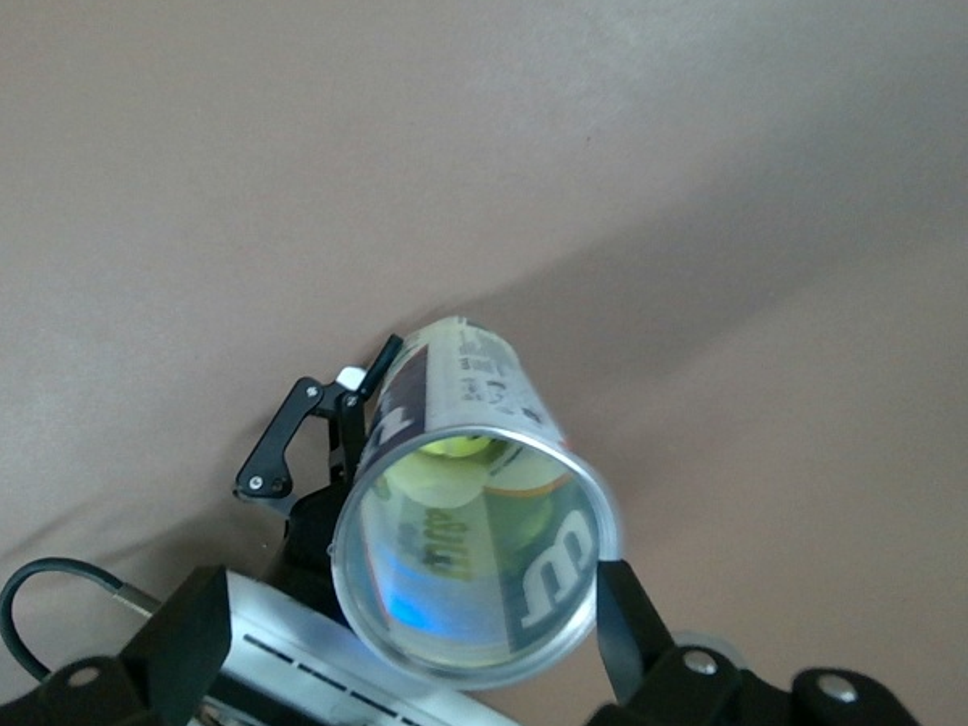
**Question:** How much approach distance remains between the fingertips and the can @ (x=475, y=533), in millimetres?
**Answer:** 55

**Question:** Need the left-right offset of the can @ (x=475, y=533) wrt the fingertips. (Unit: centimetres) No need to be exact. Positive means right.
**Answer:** +2

